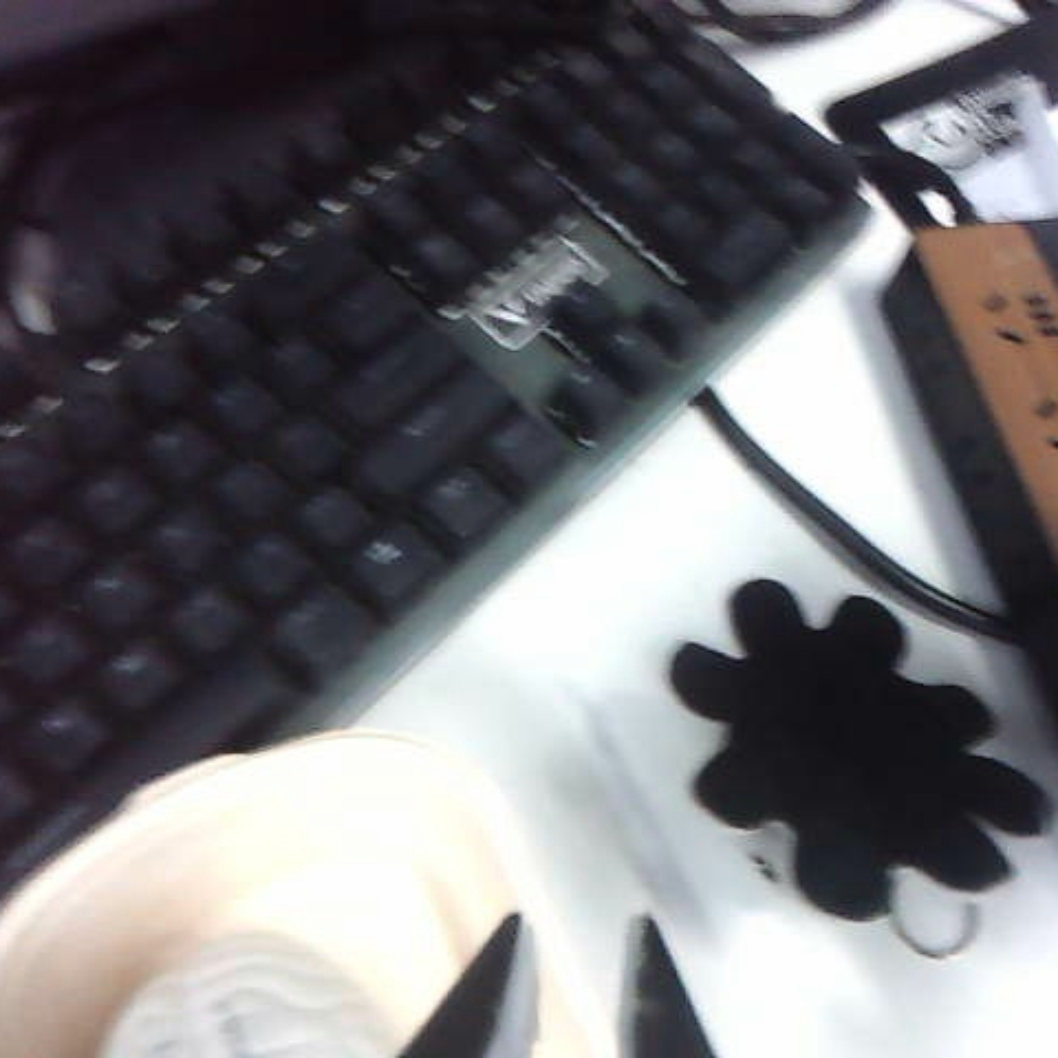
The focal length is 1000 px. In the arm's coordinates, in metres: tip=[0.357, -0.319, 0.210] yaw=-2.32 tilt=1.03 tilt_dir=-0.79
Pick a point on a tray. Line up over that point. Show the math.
Tray: at (153, 858)
Going straight down, the gripper lands at: (574, 1027)
Offset right in the picture ≈ -0.094 m
Offset up in the picture ≈ 0.030 m
Picture right, in the arm's axes = (cos(yaw), sin(yaw)) = (cos(-2.32), sin(-2.32)) = (-0.681, -0.732)
Picture up, in the arm's axes = (-sin(yaw), cos(yaw)) = (0.732, -0.681)
Move = offset right * picture right + offset up * picture up = -0.094 * (-0.681, -0.732) + 0.030 * (0.732, -0.681) = (0.086, 0.048) m
Goal = tip + move = (0.357, -0.319) + (0.086, 0.048) = (0.443, -0.271) m
Length of the move = sqrt(0.086^2 + 0.048^2) = 0.098 m
Lined up before the move (within 0.02 m)? 0.098 >= 0.02, so no
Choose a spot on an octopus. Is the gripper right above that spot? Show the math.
Octopus: at (849, 748)
Going straight down, the gripper lands at: (574, 1027)
Offset right in the picture ≈ 0.060 m
Offset up in the picture ≈ 0.061 m
Picture right, in the arm's axes = (cos(yaw), sin(yaw)) = (cos(-2.32), sin(-2.32)) = (-0.681, -0.732)
Picture up, in the arm's axes = (-sin(yaw), cos(yaw)) = (0.732, -0.681)
Move = offset right * picture right + offset up * picture up = 0.060 * (-0.681, -0.732) + 0.061 * (0.732, -0.681) = (0.004, -0.085) m
Goal = tip + move = (0.357, -0.319) + (0.004, -0.085) = (0.361, -0.404) m
Length of the move = sqrt(0.004^2 + (-0.085)^2) = 0.085 m
Lined up (within 0.02 m)? 0.085 >= 0.02, so no
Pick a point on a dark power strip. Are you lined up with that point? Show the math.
Dark power strip: at (1054, 441)
Going straight down, the gripper lands at: (574, 1027)
Offset right in the picture ≈ 0.134 m
Offset up in the picture ≈ 0.166 m
Picture right, in the arm's axes = (cos(yaw), sin(yaw)) = (cos(-2.32), sin(-2.32)) = (-0.681, -0.732)
Picture up, in the arm's axes = (-sin(yaw), cos(yaw)) = (0.732, -0.681)
Move = offset right * picture right + offset up * picture up = 0.134 * (-0.681, -0.732) + 0.166 * (0.732, -0.681) = (0.030, -0.211) m
Goal = tip + move = (0.357, -0.319) + (0.030, -0.211) = (0.387, -0.530) m
Length of the move = sqrt(0.030^2 + (-0.211)^2) = 0.213 m
Lined up (within 0.02 m)? 0.213 >= 0.02, so no
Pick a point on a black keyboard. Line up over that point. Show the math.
Black keyboard: at (285, 441)
Going straight down, the gripper lands at: (574, 1027)
Offset right in the picture ≈ -0.085 m
Offset up in the picture ≈ 0.134 m
Picture right, in the arm's axes = (cos(yaw), sin(yaw)) = (cos(-2.32), sin(-2.32)) = (-0.681, -0.732)
Picture up, in the arm's axes = (-sin(yaw), cos(yaw)) = (0.732, -0.681)
Move = offset right * picture right + offset up * picture up = -0.085 * (-0.681, -0.732) + 0.134 * (0.732, -0.681) = (0.156, -0.029) m
Goal = tip + move = (0.357, -0.319) + (0.156, -0.029) = (0.513, -0.348) m
Length of the move = sqrt(0.156^2 + (-0.029)^2) = 0.159 m
Lined up before the move (within 0.02 m)? 0.159 >= 0.02, so no
